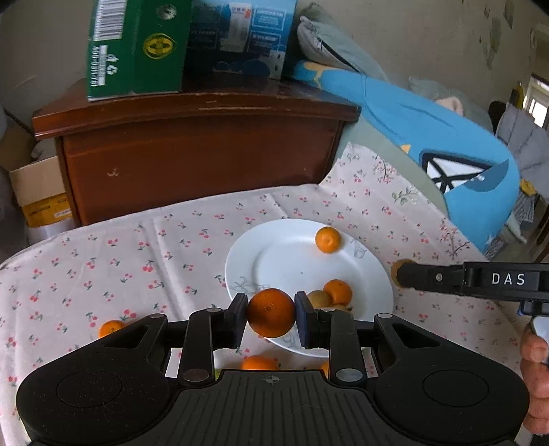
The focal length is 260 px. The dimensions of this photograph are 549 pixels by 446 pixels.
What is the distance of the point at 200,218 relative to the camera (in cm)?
36.0

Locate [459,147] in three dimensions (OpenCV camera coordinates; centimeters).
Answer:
(25.8, -10.9, 28.9)

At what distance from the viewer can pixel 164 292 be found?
0.257 metres

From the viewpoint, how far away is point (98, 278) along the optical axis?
0.247 meters

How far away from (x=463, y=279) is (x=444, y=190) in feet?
0.818

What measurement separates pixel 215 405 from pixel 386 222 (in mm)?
415

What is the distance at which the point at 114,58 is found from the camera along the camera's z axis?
20.2 cm

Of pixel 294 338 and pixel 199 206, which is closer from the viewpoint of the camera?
pixel 294 338

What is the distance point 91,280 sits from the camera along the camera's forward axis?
242 millimetres

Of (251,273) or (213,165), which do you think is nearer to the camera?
(251,273)

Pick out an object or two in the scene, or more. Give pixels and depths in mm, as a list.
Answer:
- lone tangerine [328,239]: 333 mm
- round orange tangerine [271,312]: 127 mm
- round white plate [280,260]: 324 mm
- cherry-print tablecloth [132,256]: 283 mm

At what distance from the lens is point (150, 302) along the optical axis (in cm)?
24.4

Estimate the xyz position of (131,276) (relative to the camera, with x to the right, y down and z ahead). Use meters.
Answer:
(-0.163, 0.059, 0.262)

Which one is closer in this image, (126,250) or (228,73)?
(126,250)

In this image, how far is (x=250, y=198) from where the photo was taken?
1.362ft

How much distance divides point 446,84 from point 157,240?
4.659 feet

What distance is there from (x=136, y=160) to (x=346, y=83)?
1.288 feet

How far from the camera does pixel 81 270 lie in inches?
9.74
